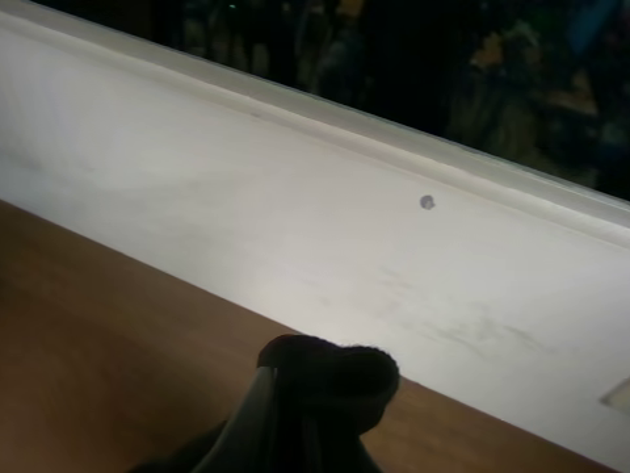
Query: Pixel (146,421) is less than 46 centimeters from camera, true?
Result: No.
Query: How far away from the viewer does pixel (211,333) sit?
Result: 71 centimeters.
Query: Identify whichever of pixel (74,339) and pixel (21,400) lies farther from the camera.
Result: Pixel (74,339).
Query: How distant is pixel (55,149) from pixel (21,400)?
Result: 40 centimeters.
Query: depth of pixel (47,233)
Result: 78 centimeters.
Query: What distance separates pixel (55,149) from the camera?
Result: 69 centimeters.
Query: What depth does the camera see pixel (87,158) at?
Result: 68 centimeters.
